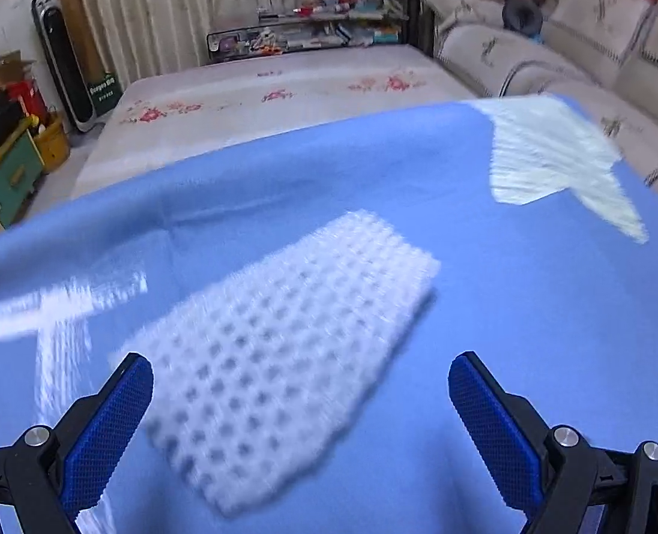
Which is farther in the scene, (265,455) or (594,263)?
(594,263)

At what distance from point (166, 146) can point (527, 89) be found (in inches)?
55.67

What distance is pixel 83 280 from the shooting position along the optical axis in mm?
172

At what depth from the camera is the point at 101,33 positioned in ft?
5.680

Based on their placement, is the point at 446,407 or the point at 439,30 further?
the point at 439,30

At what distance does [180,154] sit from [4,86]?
1206 mm

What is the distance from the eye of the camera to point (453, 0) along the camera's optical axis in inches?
59.12

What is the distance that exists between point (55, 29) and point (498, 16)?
2366mm

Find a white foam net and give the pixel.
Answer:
(282, 367)

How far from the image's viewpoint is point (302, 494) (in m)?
0.116

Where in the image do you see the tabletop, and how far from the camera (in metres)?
(510, 319), 0.162 metres

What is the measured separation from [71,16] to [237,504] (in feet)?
8.461

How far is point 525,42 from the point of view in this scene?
1300 mm

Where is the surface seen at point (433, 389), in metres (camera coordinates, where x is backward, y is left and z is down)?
(-0.142, -0.043, 0.050)

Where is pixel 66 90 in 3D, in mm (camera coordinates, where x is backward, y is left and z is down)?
(-1505, 1441, -992)

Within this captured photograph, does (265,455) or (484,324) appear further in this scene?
(484,324)

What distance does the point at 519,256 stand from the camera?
186 mm

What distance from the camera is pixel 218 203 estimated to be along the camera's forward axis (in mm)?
195

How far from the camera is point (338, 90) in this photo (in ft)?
4.974
